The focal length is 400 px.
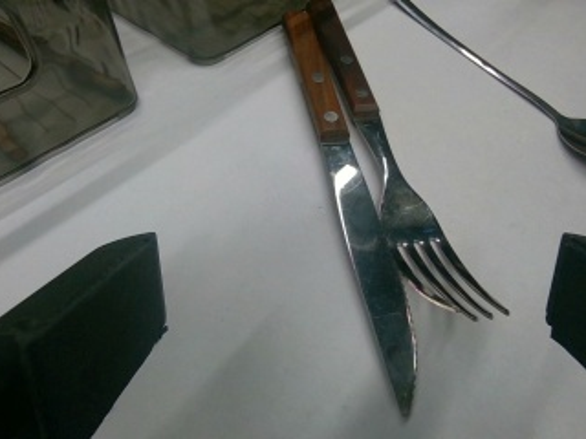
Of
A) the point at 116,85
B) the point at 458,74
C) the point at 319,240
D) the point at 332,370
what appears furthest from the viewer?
the point at 458,74

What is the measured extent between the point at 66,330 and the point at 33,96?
0.392 ft

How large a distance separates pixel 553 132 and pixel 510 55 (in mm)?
66

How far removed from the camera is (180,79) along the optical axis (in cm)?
19.9

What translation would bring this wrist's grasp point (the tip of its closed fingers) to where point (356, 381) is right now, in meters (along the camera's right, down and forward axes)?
(0.002, 0.042, 0.007)

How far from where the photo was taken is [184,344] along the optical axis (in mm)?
125

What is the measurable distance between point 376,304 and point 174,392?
0.218 ft

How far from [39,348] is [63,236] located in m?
0.100

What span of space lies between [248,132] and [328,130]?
0.121 feet

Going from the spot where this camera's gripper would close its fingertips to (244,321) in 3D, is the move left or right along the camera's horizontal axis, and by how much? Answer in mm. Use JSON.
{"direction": "left", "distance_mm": 33}

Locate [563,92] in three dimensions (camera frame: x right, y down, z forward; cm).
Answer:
(14.7, -7.0, 20.6)

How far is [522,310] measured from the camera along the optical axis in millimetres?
133

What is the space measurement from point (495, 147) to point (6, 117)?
198 millimetres

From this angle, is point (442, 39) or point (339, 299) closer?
point (339, 299)

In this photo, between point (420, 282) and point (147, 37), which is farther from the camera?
point (147, 37)

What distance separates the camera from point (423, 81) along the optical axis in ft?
0.676

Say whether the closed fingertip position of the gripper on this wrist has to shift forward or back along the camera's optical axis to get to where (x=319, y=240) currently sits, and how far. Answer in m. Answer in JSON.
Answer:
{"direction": "forward", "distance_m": 0.035}

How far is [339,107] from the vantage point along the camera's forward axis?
175 mm

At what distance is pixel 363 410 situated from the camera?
11.5 centimetres

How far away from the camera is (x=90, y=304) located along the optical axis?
0.068m

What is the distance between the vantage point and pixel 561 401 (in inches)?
4.58

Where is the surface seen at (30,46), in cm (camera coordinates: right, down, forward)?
(-8.7, -5.8, 13.7)

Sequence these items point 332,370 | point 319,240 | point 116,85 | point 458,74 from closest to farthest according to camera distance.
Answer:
point 332,370, point 319,240, point 116,85, point 458,74

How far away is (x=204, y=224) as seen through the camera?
15.1 centimetres

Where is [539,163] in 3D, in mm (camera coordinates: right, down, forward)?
(113, -26, 174)

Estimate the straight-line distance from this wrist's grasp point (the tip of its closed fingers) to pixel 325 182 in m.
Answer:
0.056
